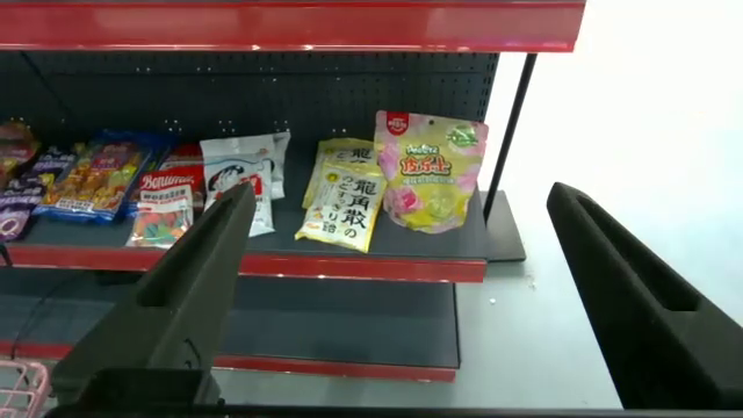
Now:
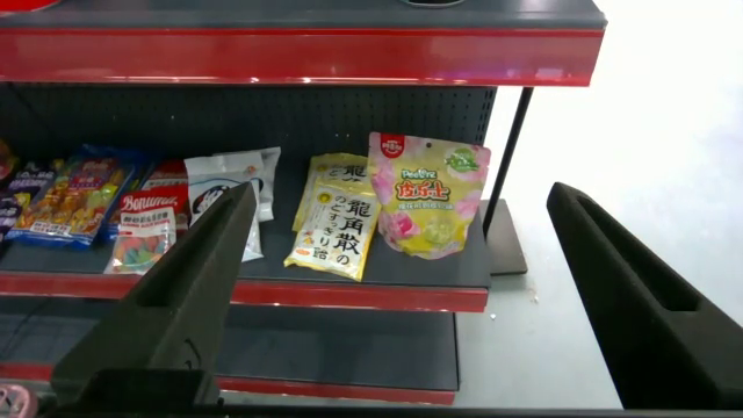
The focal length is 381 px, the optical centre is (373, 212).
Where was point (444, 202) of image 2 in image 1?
[445, 176]
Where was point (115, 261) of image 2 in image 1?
[135, 236]
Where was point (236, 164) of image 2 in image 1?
[249, 146]
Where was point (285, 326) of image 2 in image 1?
[291, 307]
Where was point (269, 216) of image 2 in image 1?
[281, 194]
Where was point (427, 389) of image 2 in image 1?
[428, 366]
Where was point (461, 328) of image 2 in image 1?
[461, 308]
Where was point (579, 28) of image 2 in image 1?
[564, 1]
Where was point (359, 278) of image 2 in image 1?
[365, 249]
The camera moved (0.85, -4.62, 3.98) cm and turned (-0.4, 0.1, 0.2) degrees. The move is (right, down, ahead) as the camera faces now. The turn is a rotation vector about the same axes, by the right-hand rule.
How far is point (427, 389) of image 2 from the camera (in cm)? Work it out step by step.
In image 1: (428, 366)
Lens distortion: small
Without the rotation = (428, 366) rotated by (0.4, -0.1, -0.2) degrees = (428, 363)
Shift in y = 363 − 389 = -26 px
Pixels from centre = 363 − 212 = 151 px
Depth = (focal length × move down − pixels from centre × move ahead) ÷ shift = (381 × (-4.62) − 151 × 3.98) ÷ (-26) = (-1760.22 − 600.98) ÷ (-26) = -2361.2 ÷ (-26) = 90.8 cm
